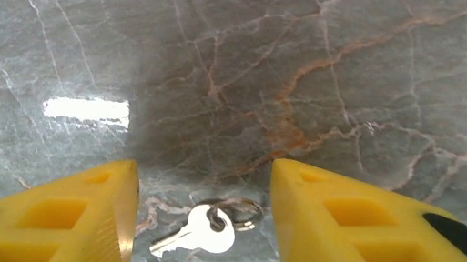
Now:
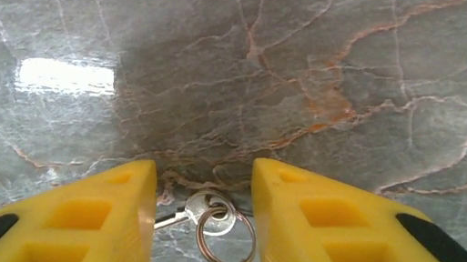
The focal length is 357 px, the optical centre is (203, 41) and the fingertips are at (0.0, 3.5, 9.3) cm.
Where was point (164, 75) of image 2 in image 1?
[140, 112]
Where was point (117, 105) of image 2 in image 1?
[104, 140]
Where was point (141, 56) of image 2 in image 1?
[121, 97]
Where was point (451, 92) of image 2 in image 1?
[389, 118]
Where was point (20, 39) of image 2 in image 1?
[22, 86]
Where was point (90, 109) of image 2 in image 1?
[81, 144]
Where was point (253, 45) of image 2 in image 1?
[213, 84]
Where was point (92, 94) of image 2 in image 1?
[82, 130]
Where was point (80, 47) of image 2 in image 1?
[71, 91]
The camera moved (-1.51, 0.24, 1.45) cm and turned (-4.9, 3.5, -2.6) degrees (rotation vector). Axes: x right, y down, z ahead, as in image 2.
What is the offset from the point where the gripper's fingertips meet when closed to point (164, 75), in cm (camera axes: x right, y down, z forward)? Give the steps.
Same point in image 1: (140, 112)
Lens distortion: small
Corrected for the turn = (140, 112) rotated by (4.9, -3.5, 2.6) degrees = (116, 78)
Shift in x = 116 - 164 = -48 px
Pixels from centre = 116 - 203 = -87 px
Depth = (focal length × move right - pixels from centre × move ahead) / shift = (357 × (-1.51) - (-87) × 1.45) / (-48) = (-539.07 - (-126.15)) / (-48) = -412.92 / (-48) = 8.6 cm
Right of the camera = (x - centre x) × depth / focal length = (164 - 203) × 8.6 / 357 = -0.9 cm
Down from the camera = (y - centre y) × depth / focal length = (75 - 41) × 8.6 / 357 = 0.8 cm
From the fingertips = (right, down, depth) - fingertips = (-0.9, 0.8, 8.6) - (0.0, 3.5, 9.3) = (-0.9, -2.7, -0.7) cm
Is that point where the fingertips would close? no
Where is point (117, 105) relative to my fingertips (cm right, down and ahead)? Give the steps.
Same point in image 1: (104, 140)
Lens distortion: small
Corrected for the turn = (104, 140) rotated by (4.9, -3.5, 2.6) degrees = (79, 104)
Shift in x = 79 - 117 = -38 px
Pixels from centre = 79 - 203 = -124 px
Depth = (focal length × move right - pixels from centre × move ahead) / shift = (357 × (-1.51) - (-124) × 1.45) / (-38) = (-539.07 - (-179.8)) / (-38) = -359.27 / (-38) = 9.5 cm
Right of the camera = (x - centre x) × depth / focal length = (117 - 203) × 9.5 / 357 = -2.3 cm
Down from the camera = (y - centre y) × depth / focal length = (105 - 41) × 9.5 / 357 = 1.7 cm
From the fingertips = (right, down, depth) - fingertips = (-2.3, 1.7, 9.5) - (0.0, 3.5, 9.3) = (-2.3, -1.8, 0.2) cm
Is that point where the fingertips would close? maybe
